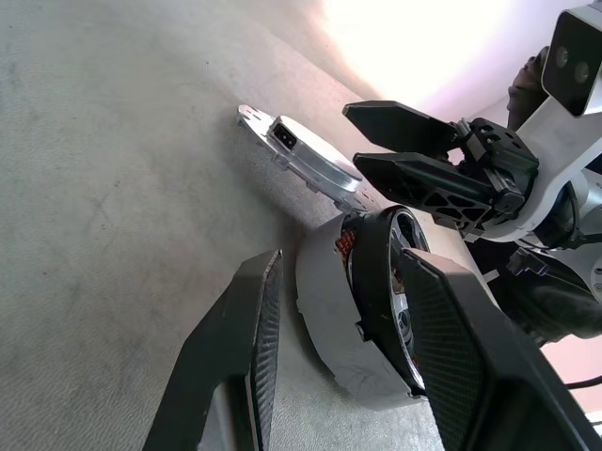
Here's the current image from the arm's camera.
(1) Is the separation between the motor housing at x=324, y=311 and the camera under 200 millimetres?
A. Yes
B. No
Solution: A
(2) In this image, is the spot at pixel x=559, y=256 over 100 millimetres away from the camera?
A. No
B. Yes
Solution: B
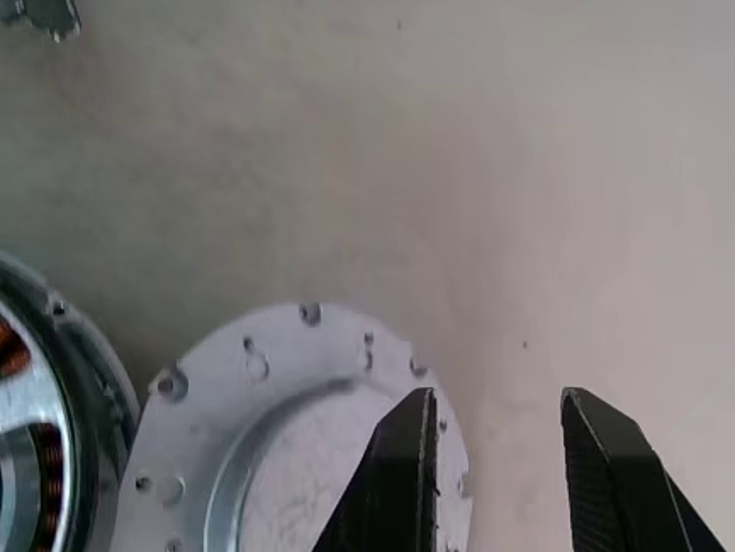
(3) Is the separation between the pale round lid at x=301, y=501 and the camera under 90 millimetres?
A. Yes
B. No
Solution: B
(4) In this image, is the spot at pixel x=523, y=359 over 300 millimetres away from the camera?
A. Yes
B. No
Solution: B
